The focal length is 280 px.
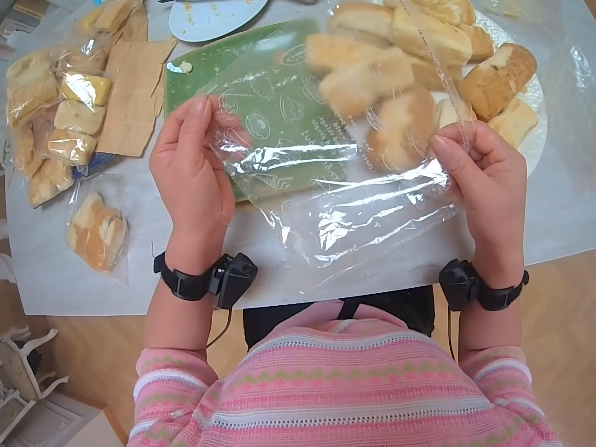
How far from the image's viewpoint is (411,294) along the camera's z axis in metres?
0.504

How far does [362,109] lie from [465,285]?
211 mm

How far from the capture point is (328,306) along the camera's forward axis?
0.429 meters

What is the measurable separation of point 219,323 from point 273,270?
35.66 inches

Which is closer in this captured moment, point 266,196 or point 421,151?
point 421,151

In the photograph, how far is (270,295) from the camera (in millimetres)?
365

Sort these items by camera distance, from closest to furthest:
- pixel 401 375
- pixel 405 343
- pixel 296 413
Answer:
pixel 296 413 → pixel 401 375 → pixel 405 343

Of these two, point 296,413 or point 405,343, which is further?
point 405,343

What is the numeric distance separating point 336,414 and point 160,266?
21.3cm

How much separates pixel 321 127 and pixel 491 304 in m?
0.247

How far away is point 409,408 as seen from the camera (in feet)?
0.552

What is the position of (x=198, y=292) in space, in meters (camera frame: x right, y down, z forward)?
(-0.104, 0.070, 0.275)

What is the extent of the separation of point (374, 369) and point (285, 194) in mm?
168

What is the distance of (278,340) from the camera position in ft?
0.813

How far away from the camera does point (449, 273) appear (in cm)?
25.6

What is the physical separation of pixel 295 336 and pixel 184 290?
121mm

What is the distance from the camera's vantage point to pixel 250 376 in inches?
8.46

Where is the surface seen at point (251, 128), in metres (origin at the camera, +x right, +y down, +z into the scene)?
(-0.037, -0.076, 0.217)

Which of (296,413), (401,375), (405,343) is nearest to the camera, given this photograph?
(296,413)

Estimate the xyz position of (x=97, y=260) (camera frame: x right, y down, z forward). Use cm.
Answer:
(-33.2, 5.2, 37.6)

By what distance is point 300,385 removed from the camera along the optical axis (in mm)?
199

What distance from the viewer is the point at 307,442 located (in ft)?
0.498

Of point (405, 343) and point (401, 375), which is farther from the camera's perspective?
point (405, 343)
